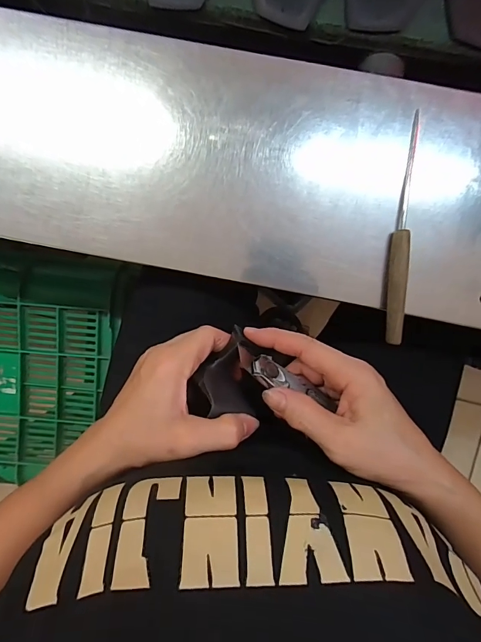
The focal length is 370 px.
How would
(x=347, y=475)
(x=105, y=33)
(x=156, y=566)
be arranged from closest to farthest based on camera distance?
(x=156, y=566), (x=347, y=475), (x=105, y=33)

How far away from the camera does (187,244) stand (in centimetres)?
35.5

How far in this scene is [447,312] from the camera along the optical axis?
34.9cm

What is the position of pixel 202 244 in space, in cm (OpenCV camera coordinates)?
(-3.7, -7.3, 35.4)

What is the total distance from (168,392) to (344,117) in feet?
0.91

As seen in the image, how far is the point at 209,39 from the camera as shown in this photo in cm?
33.9

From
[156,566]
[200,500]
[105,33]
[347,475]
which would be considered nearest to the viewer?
[156,566]

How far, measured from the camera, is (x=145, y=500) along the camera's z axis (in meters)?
0.21

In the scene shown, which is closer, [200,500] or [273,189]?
[200,500]

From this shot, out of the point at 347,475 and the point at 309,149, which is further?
the point at 309,149

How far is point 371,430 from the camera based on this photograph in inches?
9.49

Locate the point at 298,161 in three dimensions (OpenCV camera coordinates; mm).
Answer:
(51, -141, 331)

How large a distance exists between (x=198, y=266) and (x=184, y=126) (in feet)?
0.41

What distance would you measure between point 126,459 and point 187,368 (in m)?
0.07

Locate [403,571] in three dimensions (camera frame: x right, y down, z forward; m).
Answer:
(0.081, 0.124, 0.184)

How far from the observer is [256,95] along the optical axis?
12.98 inches

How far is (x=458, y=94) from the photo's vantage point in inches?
12.54

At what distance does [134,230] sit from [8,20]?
211 mm

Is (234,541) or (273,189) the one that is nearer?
(234,541)

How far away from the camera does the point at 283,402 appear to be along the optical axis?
259 millimetres

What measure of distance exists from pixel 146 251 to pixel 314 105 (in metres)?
0.20

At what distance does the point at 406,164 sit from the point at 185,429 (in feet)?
0.95

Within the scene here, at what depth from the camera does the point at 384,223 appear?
33.7cm
